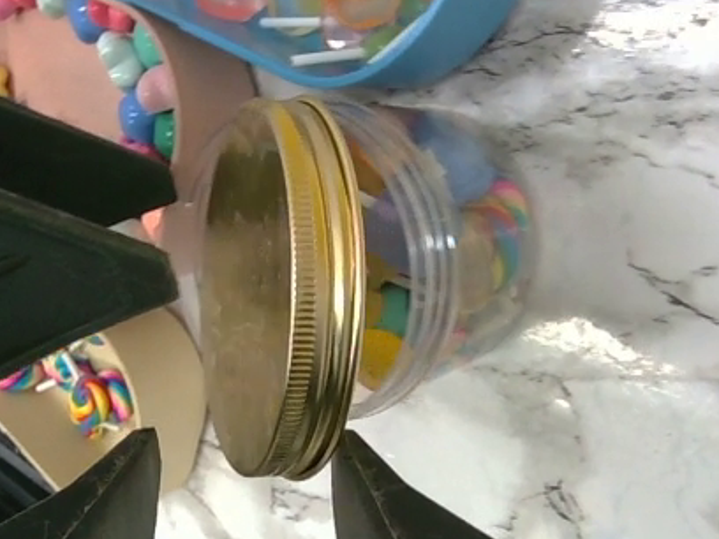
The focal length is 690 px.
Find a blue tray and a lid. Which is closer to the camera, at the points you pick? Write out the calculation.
Blue tray: pixel (469, 7), depth ≈ 15.8 cm
Lid: pixel (281, 249), depth ≈ 12.9 cm
Depths: 12.9 < 15.8
Answer: lid
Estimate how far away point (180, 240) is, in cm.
23.9
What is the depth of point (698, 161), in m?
0.16
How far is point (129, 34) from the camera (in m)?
0.26
